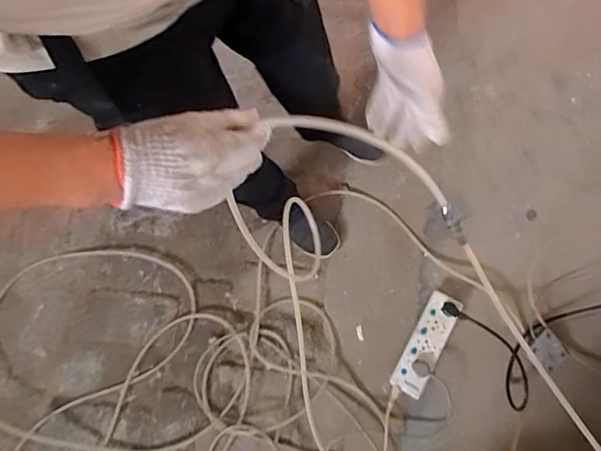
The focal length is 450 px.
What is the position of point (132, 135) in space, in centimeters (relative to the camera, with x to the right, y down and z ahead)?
(-14.8, -8.5, 44.1)

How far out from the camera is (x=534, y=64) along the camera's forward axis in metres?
1.318

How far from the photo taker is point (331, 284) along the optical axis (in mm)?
1274

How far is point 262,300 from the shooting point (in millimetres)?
1293

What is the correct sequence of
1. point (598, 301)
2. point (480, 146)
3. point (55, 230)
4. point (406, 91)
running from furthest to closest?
point (55, 230)
point (480, 146)
point (598, 301)
point (406, 91)

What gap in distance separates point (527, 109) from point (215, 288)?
3.472 feet

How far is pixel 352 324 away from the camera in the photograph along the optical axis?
1.215 m

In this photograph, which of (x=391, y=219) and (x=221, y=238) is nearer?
(x=391, y=219)

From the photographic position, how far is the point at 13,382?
1401 mm

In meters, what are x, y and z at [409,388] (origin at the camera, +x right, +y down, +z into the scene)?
(0.265, 0.382, 1.089)

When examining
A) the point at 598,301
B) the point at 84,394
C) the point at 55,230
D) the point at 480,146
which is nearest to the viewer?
the point at 598,301

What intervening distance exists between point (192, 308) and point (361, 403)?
1.718ft

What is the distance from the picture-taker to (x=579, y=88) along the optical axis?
49.05 inches

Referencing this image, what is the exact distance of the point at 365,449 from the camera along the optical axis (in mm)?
1110

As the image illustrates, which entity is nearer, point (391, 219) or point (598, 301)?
point (598, 301)

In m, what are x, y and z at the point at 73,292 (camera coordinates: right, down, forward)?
(-0.607, 0.172, 1.428)

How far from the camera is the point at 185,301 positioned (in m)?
1.357

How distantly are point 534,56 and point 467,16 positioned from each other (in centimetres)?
27.2

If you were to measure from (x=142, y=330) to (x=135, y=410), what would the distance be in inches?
7.73

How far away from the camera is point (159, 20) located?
49.8cm

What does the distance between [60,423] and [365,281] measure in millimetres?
843

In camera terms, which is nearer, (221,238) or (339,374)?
(339,374)

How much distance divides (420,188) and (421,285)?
0.893 ft
